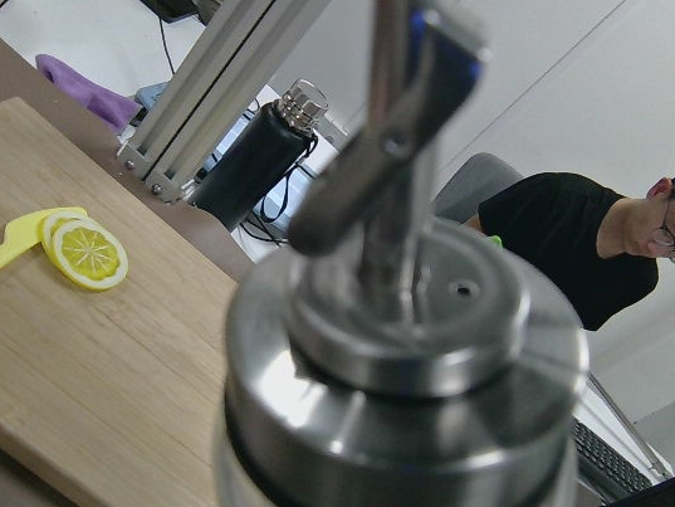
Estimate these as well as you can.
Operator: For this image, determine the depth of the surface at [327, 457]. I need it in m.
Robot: 0.145 m.
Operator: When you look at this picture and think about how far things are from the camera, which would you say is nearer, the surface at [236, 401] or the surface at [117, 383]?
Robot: The surface at [236, 401].
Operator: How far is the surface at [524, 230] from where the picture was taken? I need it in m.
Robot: 1.513 m.
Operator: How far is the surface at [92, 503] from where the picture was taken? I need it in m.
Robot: 0.321 m.
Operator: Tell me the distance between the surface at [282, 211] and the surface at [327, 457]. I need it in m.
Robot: 0.708 m.
